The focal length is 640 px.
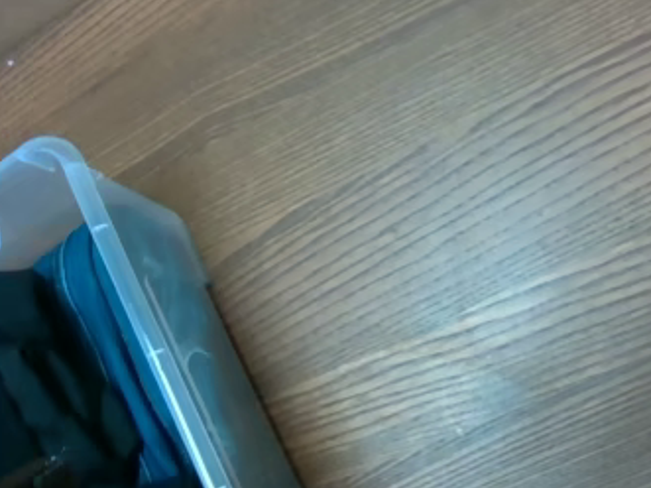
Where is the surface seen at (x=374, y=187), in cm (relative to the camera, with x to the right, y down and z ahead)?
(3.6, -4.0, 46.2)

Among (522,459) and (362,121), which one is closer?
(522,459)

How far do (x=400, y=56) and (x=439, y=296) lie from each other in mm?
178

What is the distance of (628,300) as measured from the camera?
395mm

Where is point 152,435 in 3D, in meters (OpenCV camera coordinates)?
(-0.104, 0.116, 0.390)

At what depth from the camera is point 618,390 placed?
1.283ft

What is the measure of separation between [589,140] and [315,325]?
22.9 centimetres

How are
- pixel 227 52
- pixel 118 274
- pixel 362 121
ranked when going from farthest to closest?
pixel 227 52 > pixel 362 121 > pixel 118 274

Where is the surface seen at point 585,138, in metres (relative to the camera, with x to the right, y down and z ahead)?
(0.174, -0.070, 0.416)

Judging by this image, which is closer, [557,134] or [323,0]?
[557,134]

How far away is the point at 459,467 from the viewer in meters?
0.419

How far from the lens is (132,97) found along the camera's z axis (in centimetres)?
54.2

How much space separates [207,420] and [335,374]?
0.117 metres

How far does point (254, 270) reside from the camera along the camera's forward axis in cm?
48.7

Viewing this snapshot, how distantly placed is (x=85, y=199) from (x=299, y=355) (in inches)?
7.17

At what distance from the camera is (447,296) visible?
1.428ft

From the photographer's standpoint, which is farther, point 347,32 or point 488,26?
point 347,32

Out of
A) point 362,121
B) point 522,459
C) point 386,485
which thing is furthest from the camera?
point 362,121

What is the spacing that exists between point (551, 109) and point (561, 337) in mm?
154

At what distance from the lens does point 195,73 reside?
1.722ft

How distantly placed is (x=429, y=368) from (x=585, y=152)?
18.0cm

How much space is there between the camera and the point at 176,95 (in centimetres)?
52.8

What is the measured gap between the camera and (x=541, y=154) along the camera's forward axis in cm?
42.5
